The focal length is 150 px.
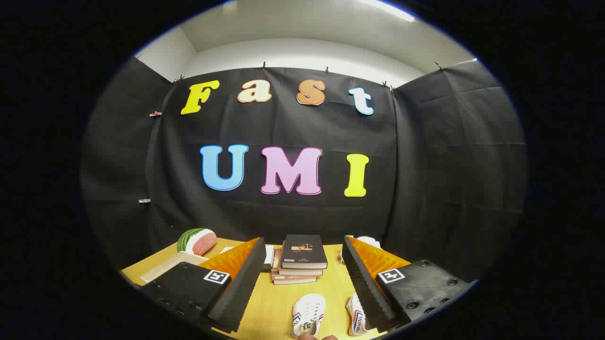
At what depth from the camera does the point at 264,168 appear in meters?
0.934

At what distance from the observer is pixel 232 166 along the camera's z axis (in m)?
0.907

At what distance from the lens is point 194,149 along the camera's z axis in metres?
0.859

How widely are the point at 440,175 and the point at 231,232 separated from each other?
1444 mm

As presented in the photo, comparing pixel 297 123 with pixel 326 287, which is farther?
pixel 297 123

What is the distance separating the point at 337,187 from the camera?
99.4cm

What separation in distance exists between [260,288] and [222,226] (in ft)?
2.084

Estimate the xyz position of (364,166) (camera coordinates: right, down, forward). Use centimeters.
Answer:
(39.5, -7.8, 101.4)

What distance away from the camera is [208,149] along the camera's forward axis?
2.884 ft

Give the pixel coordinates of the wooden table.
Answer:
(274,307)

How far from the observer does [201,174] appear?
0.876m

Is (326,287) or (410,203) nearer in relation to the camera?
(326,287)

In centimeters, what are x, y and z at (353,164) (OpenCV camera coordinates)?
(31.2, -9.4, 100.2)

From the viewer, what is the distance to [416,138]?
88.5 cm

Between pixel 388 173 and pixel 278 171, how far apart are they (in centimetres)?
79.0

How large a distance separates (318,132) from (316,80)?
51.0 cm

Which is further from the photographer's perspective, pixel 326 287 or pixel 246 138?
pixel 246 138

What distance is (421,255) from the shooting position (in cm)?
72.2
